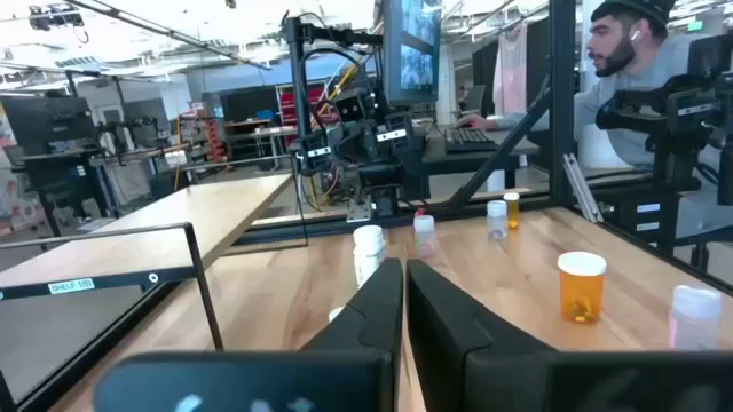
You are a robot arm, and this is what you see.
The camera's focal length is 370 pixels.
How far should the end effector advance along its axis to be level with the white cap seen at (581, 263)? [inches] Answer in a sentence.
Along the tool axis, the white cap seen at (581, 263) sits beyond the tool tip by 8.3 in.
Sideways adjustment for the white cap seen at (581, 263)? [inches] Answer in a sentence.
The side offset from the fingertips to the white cap seen at (581, 263) works out to 7.4 in right.
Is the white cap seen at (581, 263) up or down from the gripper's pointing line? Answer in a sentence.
For pointing at the white cap seen at (581, 263), the required vertical shift in the gripper's frame is down.
